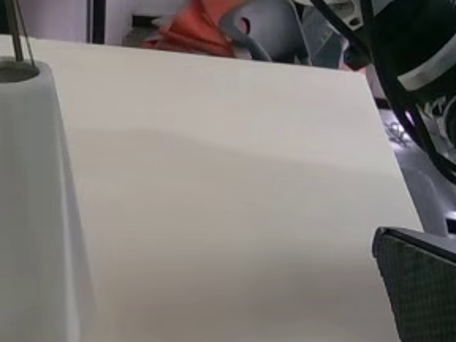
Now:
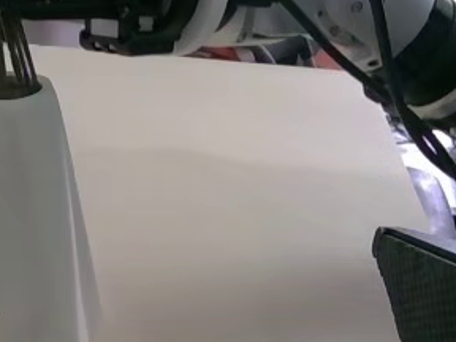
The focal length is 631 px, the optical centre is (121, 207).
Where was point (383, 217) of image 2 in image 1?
[380, 216]
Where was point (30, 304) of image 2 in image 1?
[22, 289]
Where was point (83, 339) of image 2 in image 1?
[74, 327]
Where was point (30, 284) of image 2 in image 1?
[23, 268]
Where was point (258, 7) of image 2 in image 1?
moved
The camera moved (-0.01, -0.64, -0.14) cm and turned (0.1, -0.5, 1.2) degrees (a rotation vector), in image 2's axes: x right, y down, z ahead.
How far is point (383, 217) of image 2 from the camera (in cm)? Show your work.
In image 1: (380, 216)
Lens distortion: small
With the camera's turn undone = (380, 216) rotated by (-0.1, 0.5, -1.2) degrees = (387, 212)
Parallax in y = 212 − 217 = -5 px, too small to triangulate
Depth ≈ 49.4 cm
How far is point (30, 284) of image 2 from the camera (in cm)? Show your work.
In image 1: (23, 268)
Lens distortion: small
With the camera's turn undone = (23, 268) rotated by (-0.1, 0.5, -1.2) degrees = (30, 271)
Parallax in y = 271 − 284 = -13 px
Pixels from centre = 271 − 207 = 64 px
Depth = (focal length × move down − pixels from centre × move ahead) ÷ parallax = (631 × (-0.64) − 64 × (-0.14)) ÷ (-13) = (-403.84 − (-8.96)) ÷ (-13) = -394.88 ÷ (-13) = 30.4 cm
